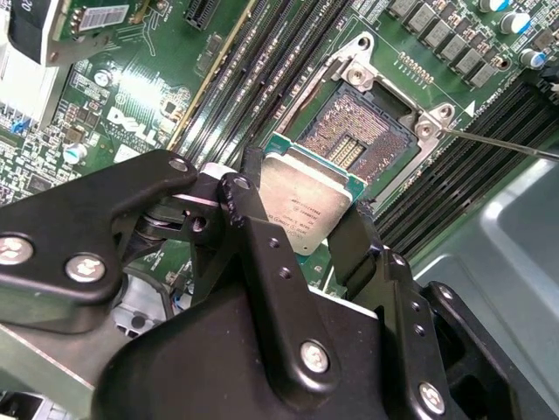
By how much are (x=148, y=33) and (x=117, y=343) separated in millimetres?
142

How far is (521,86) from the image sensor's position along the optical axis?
16.5 centimetres

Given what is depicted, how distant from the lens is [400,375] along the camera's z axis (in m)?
0.07

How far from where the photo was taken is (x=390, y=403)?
69mm

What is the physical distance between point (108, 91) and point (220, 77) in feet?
0.18

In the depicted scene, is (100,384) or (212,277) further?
(212,277)

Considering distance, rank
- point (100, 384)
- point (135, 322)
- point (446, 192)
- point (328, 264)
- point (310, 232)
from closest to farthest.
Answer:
point (100, 384) → point (310, 232) → point (446, 192) → point (328, 264) → point (135, 322)

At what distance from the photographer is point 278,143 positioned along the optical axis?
0.14 metres

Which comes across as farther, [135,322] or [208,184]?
[135,322]

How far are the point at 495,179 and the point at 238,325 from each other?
18.4 cm

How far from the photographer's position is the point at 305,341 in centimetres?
6.5

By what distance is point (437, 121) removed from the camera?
174 millimetres

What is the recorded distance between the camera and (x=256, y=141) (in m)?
0.18

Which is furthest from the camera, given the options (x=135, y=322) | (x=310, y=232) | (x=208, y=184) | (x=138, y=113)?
(x=135, y=322)

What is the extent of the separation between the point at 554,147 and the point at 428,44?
95 millimetres

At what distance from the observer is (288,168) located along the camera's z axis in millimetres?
139

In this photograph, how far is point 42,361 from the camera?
0.06 m

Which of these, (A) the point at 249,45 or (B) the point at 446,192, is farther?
(B) the point at 446,192

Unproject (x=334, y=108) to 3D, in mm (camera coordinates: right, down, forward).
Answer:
(28, -50, 171)

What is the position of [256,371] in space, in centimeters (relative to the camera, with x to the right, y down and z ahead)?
(-0.4, 3.0, 6.3)

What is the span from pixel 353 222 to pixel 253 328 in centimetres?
8.2

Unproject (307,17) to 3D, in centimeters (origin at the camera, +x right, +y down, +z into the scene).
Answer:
(1.3, -8.4, 15.2)

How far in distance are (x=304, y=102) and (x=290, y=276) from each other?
11.4 cm
